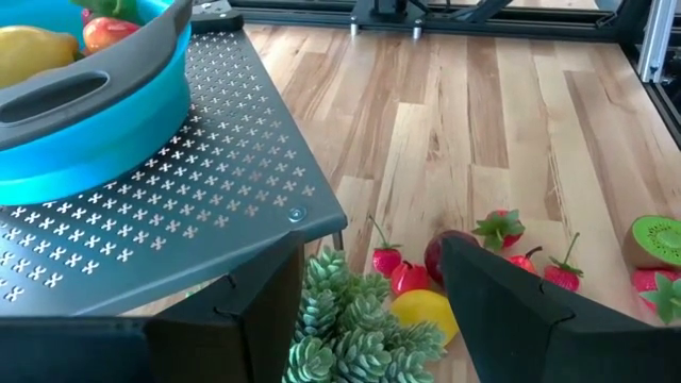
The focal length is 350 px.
By my estimate, the spot at pixel column 40, row 132 is 4.3 inches from the camera.
The camera sees the spot at pixel column 634, row 294 at a depth of 11.3 inches.
The camera is separated from the spot at pixel column 494, row 263 by 3.3 inches.
Comparing the spot at pixel column 626, row 244 and the spot at pixel column 203, row 178, the smaller distance from the camera belongs to the spot at pixel column 203, row 178.
The photo places the spot at pixel column 280, row 321 at a depth of 3.1 inches.
